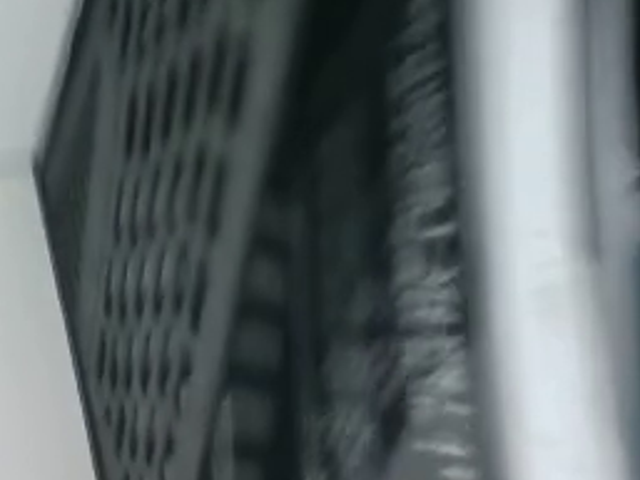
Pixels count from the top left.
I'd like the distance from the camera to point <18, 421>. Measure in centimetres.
52.7
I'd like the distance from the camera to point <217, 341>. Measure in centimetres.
36.3
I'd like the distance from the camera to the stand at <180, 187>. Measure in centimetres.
37.7
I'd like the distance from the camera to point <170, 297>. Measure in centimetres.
40.1
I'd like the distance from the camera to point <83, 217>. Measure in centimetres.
49.5
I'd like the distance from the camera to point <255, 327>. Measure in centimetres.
36.1
